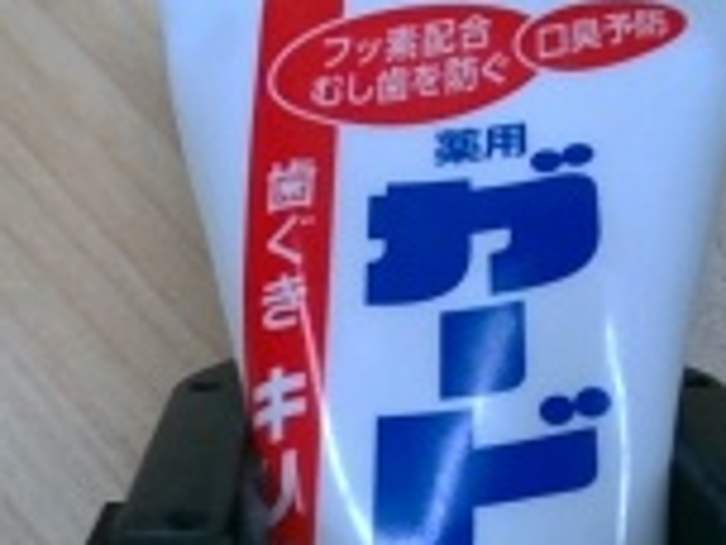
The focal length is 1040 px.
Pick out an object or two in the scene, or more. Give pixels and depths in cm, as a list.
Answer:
- white toothpaste tube (470, 337): 7.8 cm

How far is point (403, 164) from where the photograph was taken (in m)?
0.082

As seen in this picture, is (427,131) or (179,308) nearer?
(427,131)

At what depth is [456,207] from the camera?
80 millimetres

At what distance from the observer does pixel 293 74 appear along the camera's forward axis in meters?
0.085

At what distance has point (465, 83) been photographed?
83 mm

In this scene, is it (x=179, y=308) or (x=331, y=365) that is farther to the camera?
(x=179, y=308)

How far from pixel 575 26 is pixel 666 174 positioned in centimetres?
1.4

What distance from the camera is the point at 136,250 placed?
0.116 m

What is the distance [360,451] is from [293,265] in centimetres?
1.5

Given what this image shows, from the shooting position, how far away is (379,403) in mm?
78

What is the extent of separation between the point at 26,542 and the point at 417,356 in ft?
0.182

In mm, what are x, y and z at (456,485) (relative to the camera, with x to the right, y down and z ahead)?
(7, 16, 76)

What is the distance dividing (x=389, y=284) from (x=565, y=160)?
0.65 inches

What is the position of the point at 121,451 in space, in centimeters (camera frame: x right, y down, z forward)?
(-2.6, 2.0, 11.1)

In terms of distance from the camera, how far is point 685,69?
0.270ft

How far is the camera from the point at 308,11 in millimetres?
86
